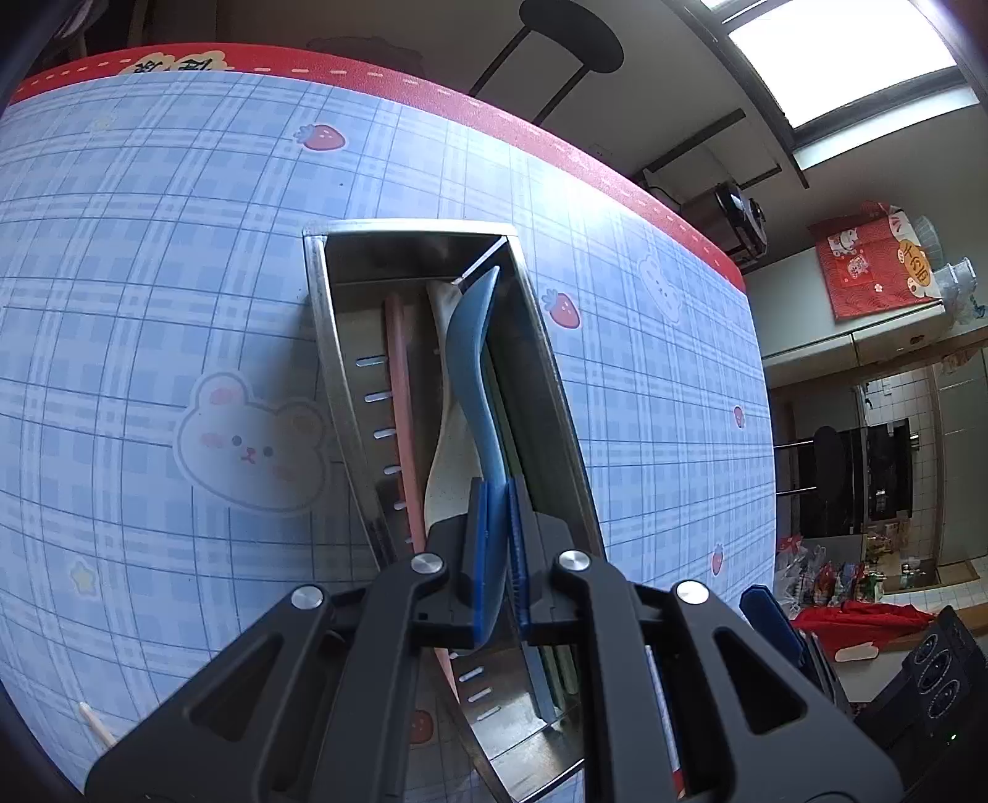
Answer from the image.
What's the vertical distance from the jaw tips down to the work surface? The tips are 47mm up.
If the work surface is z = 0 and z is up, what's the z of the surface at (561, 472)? Its height is 33mm.
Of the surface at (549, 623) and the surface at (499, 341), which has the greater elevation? It's the surface at (549, 623).
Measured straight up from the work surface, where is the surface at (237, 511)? It's 0mm up.
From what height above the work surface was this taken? It's 162mm up.
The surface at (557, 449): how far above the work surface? Its height is 34mm.
